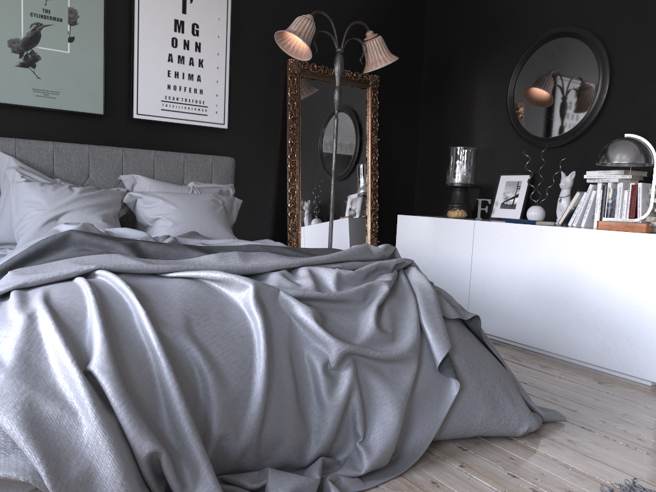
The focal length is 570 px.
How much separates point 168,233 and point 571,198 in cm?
301

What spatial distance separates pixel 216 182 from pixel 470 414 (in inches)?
116

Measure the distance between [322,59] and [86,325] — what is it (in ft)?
13.1

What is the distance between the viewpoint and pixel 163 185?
13.6ft

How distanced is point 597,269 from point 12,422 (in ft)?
10.6

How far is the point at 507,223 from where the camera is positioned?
13.4 ft

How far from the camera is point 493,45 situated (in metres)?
5.01

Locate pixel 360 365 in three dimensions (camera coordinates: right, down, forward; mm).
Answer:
(122, 408, 2146)

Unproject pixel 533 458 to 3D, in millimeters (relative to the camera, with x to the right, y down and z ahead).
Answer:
(822, 804, 2273)

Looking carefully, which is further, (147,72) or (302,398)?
(147,72)

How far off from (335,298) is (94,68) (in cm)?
296

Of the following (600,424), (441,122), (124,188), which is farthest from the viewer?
(441,122)

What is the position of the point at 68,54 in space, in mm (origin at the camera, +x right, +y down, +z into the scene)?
(-1827, -1424, 3994)

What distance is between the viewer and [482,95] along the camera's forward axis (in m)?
5.13

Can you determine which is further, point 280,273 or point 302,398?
point 280,273

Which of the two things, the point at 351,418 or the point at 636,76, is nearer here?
the point at 351,418

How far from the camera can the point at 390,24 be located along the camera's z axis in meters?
5.50

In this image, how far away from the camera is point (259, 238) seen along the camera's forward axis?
5.00 meters

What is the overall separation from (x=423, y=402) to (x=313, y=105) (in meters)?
3.46

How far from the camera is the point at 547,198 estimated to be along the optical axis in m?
4.57

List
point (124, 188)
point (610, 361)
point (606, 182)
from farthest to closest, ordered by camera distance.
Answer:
point (124, 188) > point (606, 182) > point (610, 361)

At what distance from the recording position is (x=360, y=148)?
211 inches

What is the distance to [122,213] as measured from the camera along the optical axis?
154 inches
